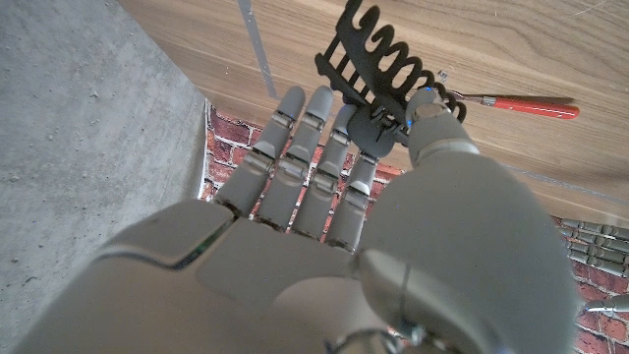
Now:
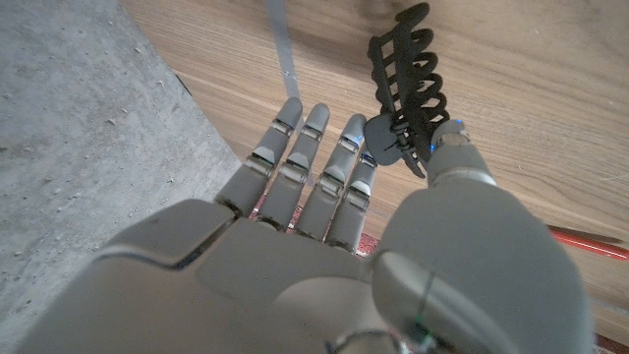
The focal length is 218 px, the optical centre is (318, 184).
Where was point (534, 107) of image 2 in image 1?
out of view
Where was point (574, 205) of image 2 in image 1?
[541, 60]
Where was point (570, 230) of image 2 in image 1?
[531, 97]
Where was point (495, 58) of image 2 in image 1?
out of view
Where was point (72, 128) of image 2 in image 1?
out of view
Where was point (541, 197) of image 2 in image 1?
[511, 56]
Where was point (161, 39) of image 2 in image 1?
out of view
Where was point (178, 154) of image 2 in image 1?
[93, 58]
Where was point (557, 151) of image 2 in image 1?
out of view
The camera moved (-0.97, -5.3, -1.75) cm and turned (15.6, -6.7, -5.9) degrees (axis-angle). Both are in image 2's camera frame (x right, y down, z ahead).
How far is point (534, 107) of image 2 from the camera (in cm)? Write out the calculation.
Match in image 1: out of view, so can't triangulate
Estimated depth ≈ 16.7 cm
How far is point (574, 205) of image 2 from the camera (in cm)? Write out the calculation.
Match in image 1: (541, 60)
Lens distortion: small, but non-square pixels can throw off triangulation
Estimated depth ≈ 23.8 cm
